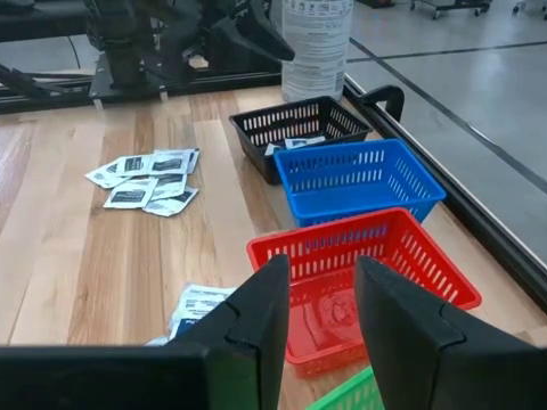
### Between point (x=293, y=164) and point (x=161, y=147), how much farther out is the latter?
approximately 0.107 m

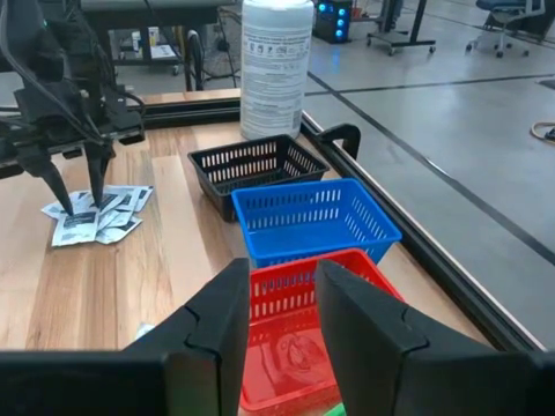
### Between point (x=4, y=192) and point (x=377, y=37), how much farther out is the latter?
approximately 3.938 m

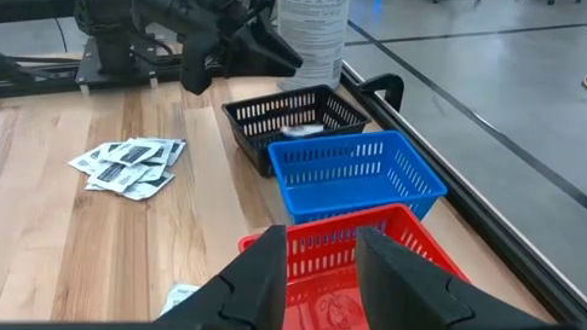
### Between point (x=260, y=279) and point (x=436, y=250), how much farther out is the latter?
approximately 0.235 m

